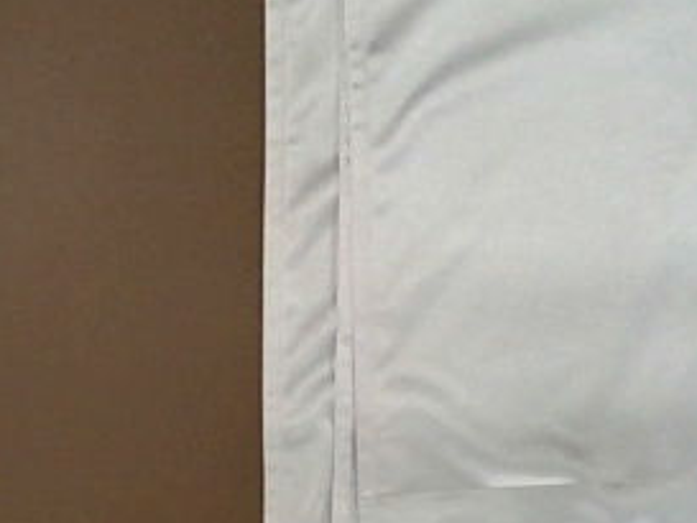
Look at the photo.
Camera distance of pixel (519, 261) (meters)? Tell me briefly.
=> From the lens, pixel (519, 261) is about 0.590 m away.
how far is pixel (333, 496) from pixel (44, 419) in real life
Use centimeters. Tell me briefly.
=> Straight-line distance, pixel (44, 419) to pixel (333, 496): 17.7 cm.
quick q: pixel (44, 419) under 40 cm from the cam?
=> No
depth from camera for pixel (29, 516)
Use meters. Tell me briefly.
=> Pixel (29, 516) has a depth from the camera of 0.562 m.
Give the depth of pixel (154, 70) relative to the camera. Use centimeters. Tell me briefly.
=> Pixel (154, 70) sits 56.1 cm from the camera.
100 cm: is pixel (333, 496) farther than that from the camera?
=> No
